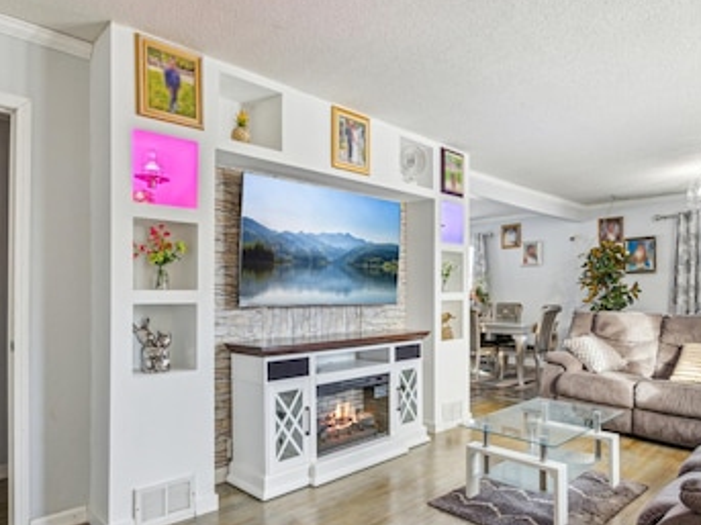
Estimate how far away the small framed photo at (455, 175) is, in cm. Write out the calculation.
Opposite edges: (453, 149), (453, 196)
Actual size ≈ 39.6 cm
Size in the image = 196 - 149 = 47 px
Focal length ≈ 530 px
Distance = focal length * actual size / size in the image = 530 * 39.6 / 47 = 446.6 cm
